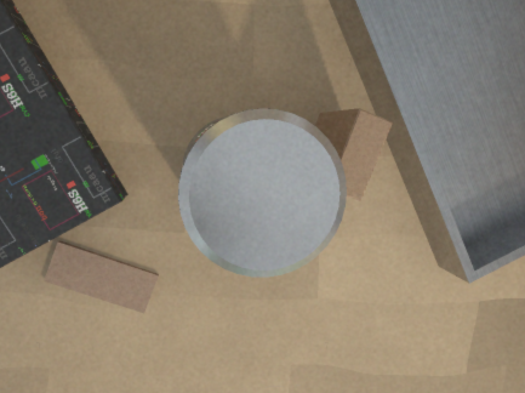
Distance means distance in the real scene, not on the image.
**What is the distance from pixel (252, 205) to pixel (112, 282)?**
152 mm

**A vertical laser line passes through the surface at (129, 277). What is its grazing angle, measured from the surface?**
90°

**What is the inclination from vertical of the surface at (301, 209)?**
90°

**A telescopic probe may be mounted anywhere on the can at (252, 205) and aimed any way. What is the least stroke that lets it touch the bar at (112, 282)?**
48 mm

